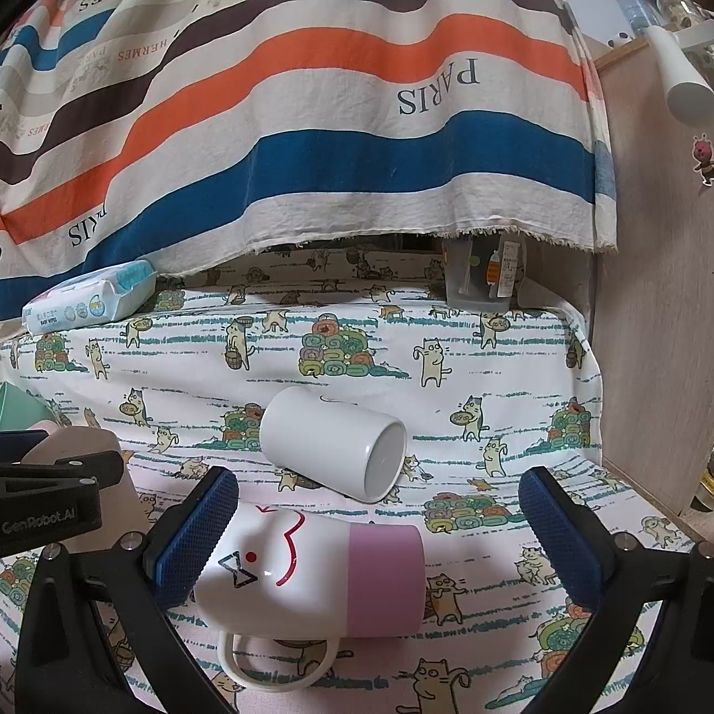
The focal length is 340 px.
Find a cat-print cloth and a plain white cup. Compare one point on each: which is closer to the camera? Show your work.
Cat-print cloth: pixel (491, 397), depth ≈ 36.7 cm
Plain white cup: pixel (347, 447), depth ≈ 25.8 cm
Comparison: 25.8 < 36.7
Answer: plain white cup
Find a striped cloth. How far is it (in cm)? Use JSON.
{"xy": [186, 135], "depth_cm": 27.7}
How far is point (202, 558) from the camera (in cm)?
7.4
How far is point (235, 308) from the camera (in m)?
0.36
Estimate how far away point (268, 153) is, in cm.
25.2
